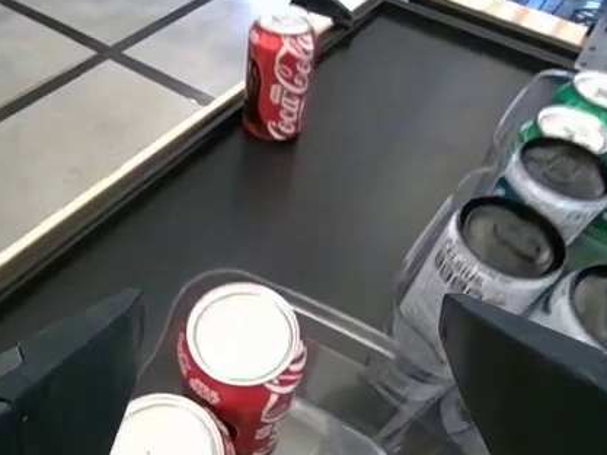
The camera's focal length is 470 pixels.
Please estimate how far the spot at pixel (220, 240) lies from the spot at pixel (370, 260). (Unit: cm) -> 14.1 centimetres
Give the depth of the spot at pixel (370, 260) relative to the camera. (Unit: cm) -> 44.9 centimetres
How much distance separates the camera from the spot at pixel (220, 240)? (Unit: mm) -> 440 millimetres
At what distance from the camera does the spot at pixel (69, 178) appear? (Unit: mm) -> 1578 millimetres
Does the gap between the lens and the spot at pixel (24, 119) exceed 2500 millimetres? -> No
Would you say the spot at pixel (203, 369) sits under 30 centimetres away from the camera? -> Yes
